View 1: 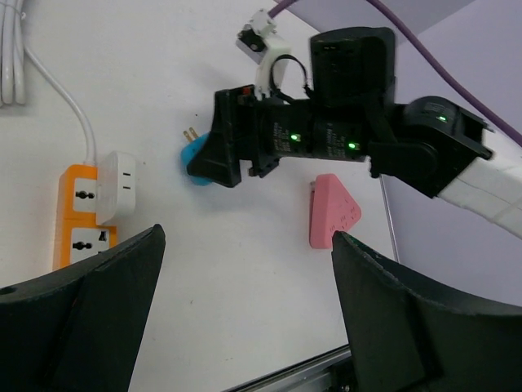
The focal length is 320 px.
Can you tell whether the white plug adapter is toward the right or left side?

left

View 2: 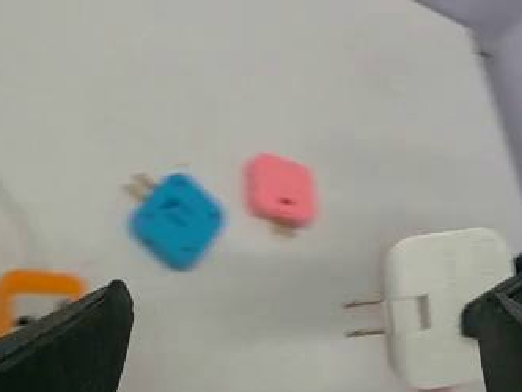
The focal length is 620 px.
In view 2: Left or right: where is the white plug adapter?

right

